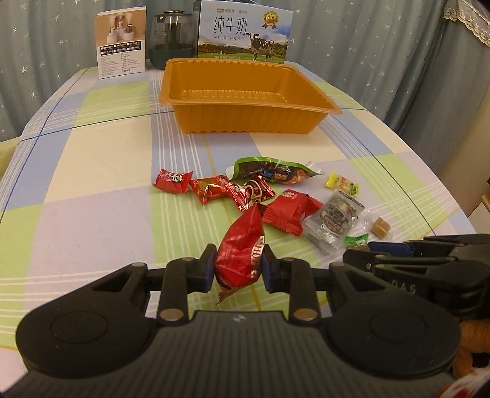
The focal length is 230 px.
(1) If someone viewed this photo upside down, would the dark jar look lower than the crinkled red snack packet near (240, 254) to them?
Solution: yes
(2) Cutting a taut straight cable from the camera to each object, which object, the crinkled red snack packet near (240, 254) or the dark jar, gets the longer cable?
Solution: the dark jar
(3) Which side of the frame, left or right, holds the small beige box near (121, 41)?
Solution: left
